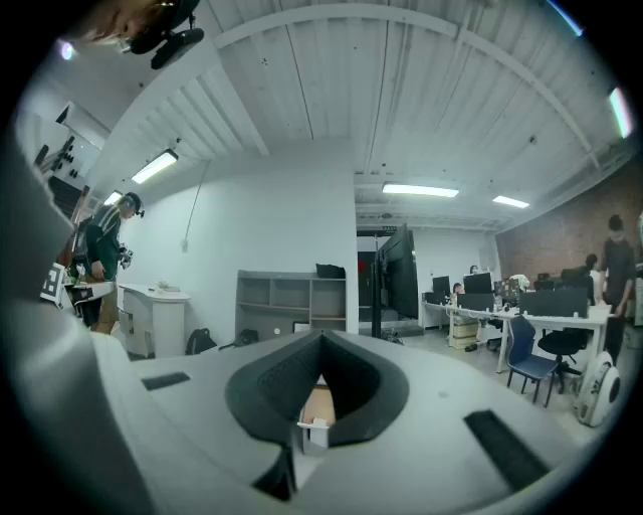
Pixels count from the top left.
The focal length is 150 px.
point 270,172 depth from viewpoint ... 1.49 meters
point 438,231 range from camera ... 3.55 meters
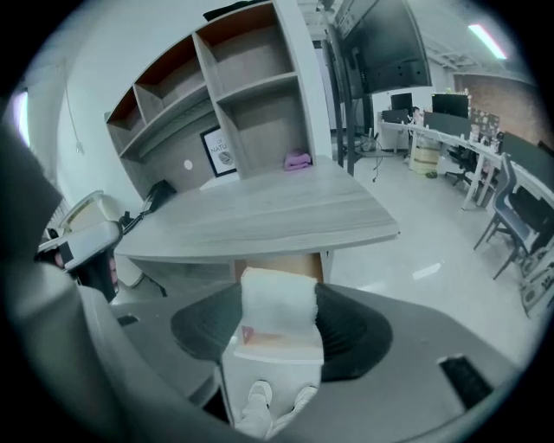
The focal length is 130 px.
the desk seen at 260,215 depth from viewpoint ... 0.23 meters
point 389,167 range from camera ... 1.90 meters
